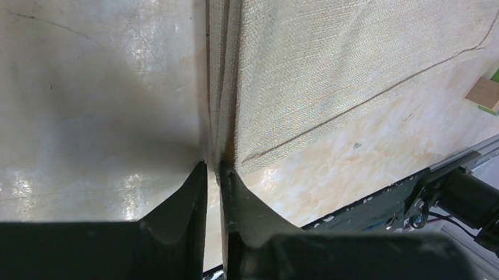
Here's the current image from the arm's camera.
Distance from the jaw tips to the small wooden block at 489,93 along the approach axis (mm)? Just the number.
148
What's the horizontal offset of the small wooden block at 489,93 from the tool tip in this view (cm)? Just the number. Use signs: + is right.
28
